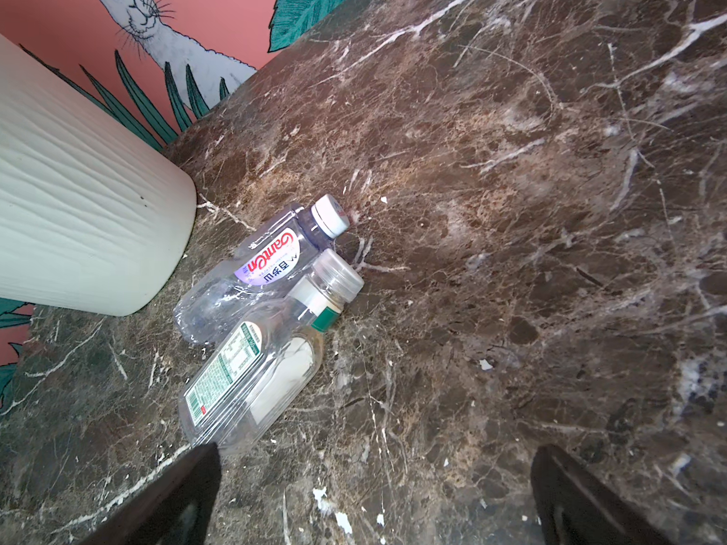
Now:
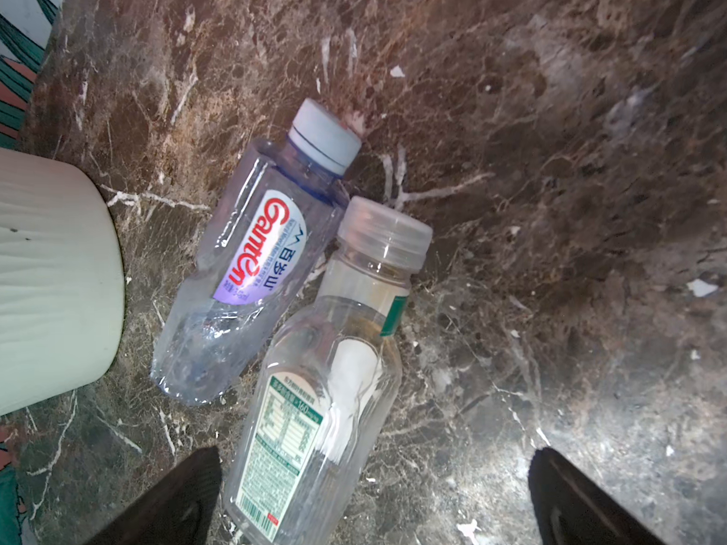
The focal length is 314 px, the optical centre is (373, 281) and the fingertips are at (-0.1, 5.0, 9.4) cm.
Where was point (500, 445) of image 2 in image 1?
[359, 435]
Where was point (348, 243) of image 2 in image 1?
[315, 270]
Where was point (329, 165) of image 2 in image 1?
[325, 229]
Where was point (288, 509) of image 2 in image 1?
[215, 405]
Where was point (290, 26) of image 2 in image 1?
[343, 156]
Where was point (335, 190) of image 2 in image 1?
[326, 244]
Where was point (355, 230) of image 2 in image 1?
[320, 264]
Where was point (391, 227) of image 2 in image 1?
[339, 270]
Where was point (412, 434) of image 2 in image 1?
[311, 414]
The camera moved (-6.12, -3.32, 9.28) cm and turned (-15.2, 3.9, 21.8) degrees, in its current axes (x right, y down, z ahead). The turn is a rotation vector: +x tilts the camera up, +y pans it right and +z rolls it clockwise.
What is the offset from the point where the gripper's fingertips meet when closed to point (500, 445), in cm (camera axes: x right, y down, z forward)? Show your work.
Match in image 1: (359, 435)
Lens distortion: small
With the camera's turn undone = (359, 435) rotated by (15.2, -3.9, -21.8) degrees = (378, 342)
Parallax in x = 378 − 500 = -122 px
Pixels from centre = 378 − 373 = 5 px
Depth = (focal length × move right − pixels from centre × move ahead) / parallax = (314 × (-6.12) − 5 × 9.28) / (-122) = (-1921.68 − 46.4) / (-122) = -1968.08 / (-122) = 16.1 cm
Right of the camera ≈ 6.5 cm
Down from the camera ≈ 7.9 cm
From the fingertips = (right, down, depth) − fingertips = (6.5, 7.9, 16.1) − (-0.1, 5.0, 9.4) = (6.6, 2.9, 6.7) cm
Between the fingers? no
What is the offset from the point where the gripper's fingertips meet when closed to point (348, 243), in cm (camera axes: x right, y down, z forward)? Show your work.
Match in image 1: (315, 270)
Lens distortion: small
With the camera's turn undone = (315, 270) rotated by (15.2, -3.9, -21.8) degrees = (274, 213)
Parallax in x = 274 − 348 = -74 px
Pixels from centre = 274 − 373 = -99 px
Depth = (focal length × move right − pixels from centre × move ahead) / parallax = (314 × (-6.12) − (-99) × 9.28) / (-74) = (-1921.68 − (-918.72)) / (-74) = -1002.96 / (-74) = 13.6 cm
Right of the camera = (x − centre x) × depth / focal length = (348 − 373) × 13.6 / 314 = -1.1 cm
Down from the camera = (y − centre y) × depth / focal length = (243 − 281) × 13.6 / 314 = -1.6 cm
From the fingertips = (right, down, depth) − fingertips = (-1.1, -1.6, 13.6) − (-0.1, 5.0, 9.4) = (-1.0, -6.6, 4.2) cm
Between the fingers? no
